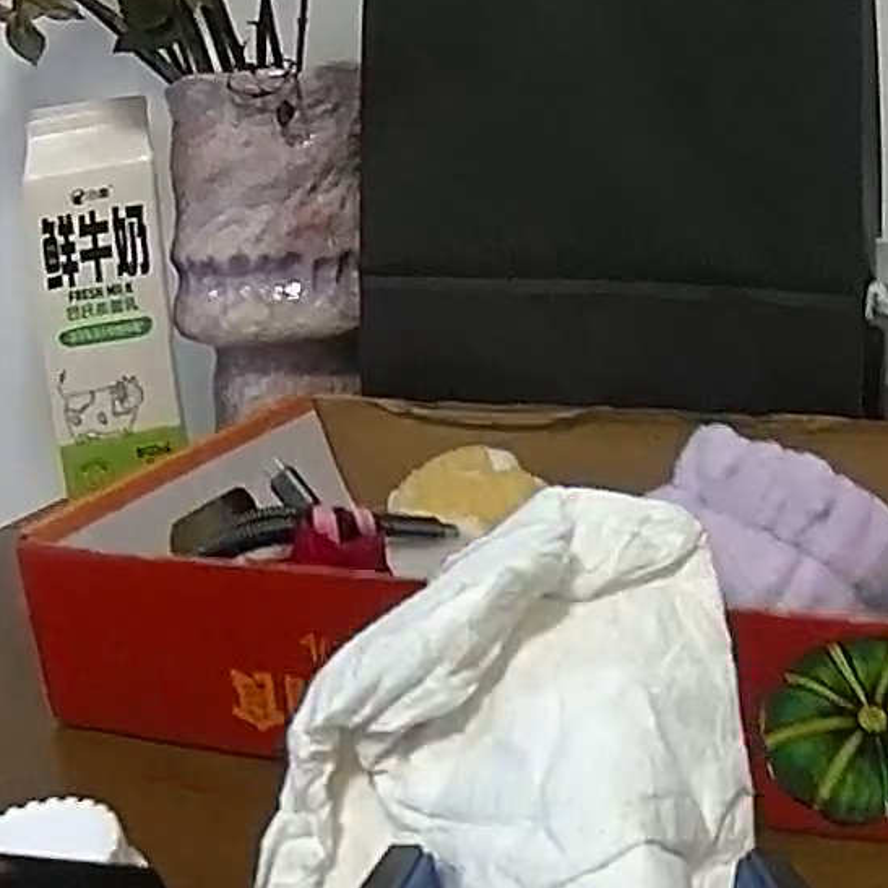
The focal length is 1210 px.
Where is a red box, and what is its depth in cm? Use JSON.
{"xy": [875, 721], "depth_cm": 32.3}
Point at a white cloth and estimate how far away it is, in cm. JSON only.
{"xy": [533, 721], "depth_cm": 15.6}
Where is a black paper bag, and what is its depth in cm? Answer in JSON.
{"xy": [624, 83], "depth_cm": 51.9}
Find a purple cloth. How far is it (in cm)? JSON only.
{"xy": [804, 538], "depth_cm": 36.1}
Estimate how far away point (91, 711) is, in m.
0.406
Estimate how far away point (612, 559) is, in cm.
17.1
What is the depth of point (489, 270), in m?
0.574
